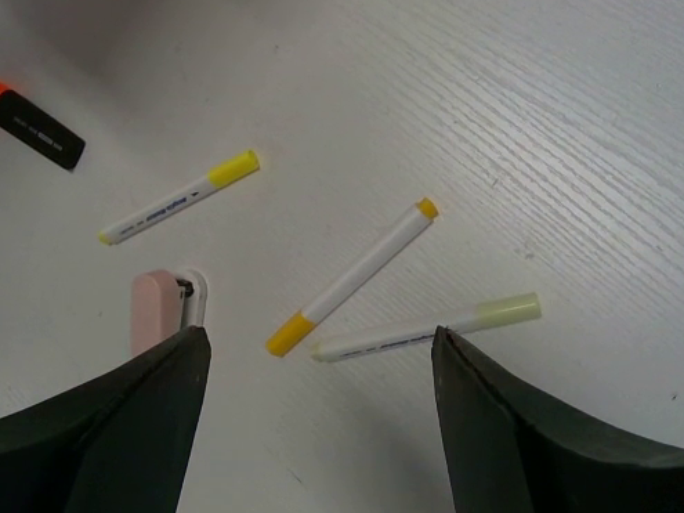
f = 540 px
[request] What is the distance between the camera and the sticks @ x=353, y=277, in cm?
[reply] 29.7
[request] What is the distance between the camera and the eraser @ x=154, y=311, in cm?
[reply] 29.9
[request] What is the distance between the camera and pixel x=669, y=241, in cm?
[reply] 24.6
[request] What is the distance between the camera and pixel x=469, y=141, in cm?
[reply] 28.0
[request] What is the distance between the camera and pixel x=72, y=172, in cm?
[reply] 37.4
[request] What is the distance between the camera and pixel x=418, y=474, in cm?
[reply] 28.1
